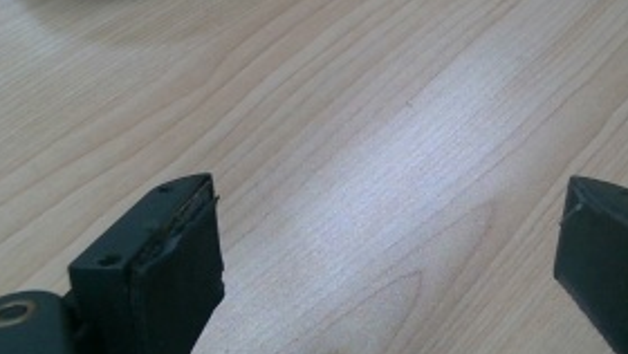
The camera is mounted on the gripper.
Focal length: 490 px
- Please tell me the depth of the spot at pixel [465, 30] as seen from the camera.
- approx. 21.9cm
- Let me know the depth of the spot at pixel [279, 95].
- approx. 20.9cm
- Distance to the spot at pixel [261, 193] exceeds distance to the spot at pixel [620, 252] by how much?
- approx. 10.6cm
- Can you see whether the spot at pixel [425, 234] or the spot at pixel [34, 146] is farther from the camera?
- the spot at pixel [34, 146]
- Could you estimate how far the spot at pixel [245, 272] is from the camera?
- approx. 17.2cm
- Work out how far the spot at pixel [245, 272] is from the spot at pixel [279, 95].
- approx. 7.8cm
